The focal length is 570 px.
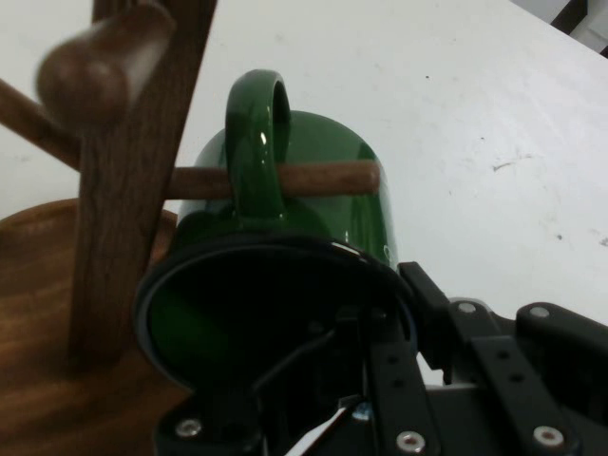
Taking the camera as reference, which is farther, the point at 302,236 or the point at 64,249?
the point at 64,249

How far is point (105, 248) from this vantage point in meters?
0.177

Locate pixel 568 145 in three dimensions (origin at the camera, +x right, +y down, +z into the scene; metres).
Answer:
(0.236, -0.073, 0.519)

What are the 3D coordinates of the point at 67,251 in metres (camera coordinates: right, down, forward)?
(-0.110, 0.011, 0.270)

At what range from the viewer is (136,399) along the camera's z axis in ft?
0.807

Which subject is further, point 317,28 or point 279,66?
point 317,28

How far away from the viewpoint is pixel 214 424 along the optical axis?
110 mm

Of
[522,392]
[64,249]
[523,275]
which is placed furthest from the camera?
[523,275]

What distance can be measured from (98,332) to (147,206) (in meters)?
0.086

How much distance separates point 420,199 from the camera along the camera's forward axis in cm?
40.6

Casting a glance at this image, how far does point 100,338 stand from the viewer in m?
0.229

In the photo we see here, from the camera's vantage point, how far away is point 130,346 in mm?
258

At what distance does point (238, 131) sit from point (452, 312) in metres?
0.072

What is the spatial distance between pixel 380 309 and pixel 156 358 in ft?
0.241

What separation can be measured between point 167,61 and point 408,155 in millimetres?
320

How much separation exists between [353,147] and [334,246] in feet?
0.199

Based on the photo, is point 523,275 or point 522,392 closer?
point 522,392

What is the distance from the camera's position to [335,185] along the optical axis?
0.163 meters

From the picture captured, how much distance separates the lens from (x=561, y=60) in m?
0.599

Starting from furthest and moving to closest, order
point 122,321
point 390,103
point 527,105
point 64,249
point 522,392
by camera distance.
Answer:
point 527,105 → point 390,103 → point 64,249 → point 122,321 → point 522,392

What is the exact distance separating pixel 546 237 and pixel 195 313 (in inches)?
12.89

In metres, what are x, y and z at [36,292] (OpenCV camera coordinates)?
(-0.118, 0.029, 0.254)

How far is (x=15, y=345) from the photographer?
0.787 ft
